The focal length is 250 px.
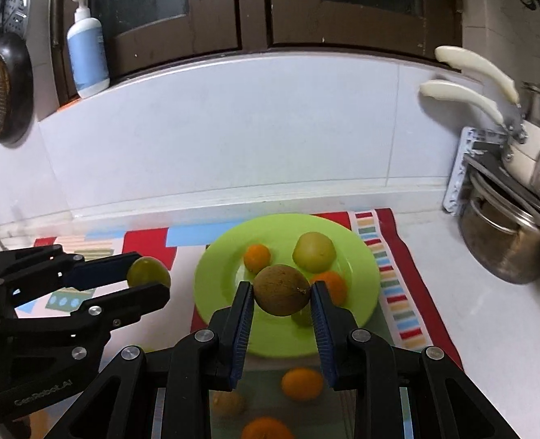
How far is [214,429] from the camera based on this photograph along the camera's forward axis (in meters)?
0.16

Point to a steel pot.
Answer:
(502, 242)

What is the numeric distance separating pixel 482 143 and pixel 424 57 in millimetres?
176

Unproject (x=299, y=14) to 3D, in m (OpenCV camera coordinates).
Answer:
(0.040, -0.302, 0.276)

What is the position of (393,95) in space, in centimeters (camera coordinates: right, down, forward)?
(17.3, -17.7, 29.2)

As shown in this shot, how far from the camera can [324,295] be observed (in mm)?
103

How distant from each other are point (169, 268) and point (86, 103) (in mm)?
284

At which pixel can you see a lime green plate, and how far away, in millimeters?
(213,287), 283 millimeters

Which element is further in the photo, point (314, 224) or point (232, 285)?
point (314, 224)

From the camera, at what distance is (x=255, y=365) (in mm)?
214

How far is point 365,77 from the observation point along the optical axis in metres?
0.28

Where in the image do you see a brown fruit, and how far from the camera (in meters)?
(230, 402), 0.165 meters

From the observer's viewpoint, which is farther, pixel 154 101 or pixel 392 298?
pixel 154 101

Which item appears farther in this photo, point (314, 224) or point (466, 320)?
point (314, 224)

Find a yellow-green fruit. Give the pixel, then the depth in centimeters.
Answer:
[314, 252], 27.9 centimeters

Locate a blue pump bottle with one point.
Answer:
(87, 55)

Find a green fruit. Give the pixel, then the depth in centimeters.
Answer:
(148, 271), 13.8 centimeters

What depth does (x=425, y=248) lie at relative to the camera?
1.045 feet

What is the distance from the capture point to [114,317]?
0.10m

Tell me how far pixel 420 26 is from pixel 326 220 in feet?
1.24

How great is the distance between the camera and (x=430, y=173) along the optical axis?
0.37 meters

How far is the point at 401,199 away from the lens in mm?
376

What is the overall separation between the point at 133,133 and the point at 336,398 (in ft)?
1.34
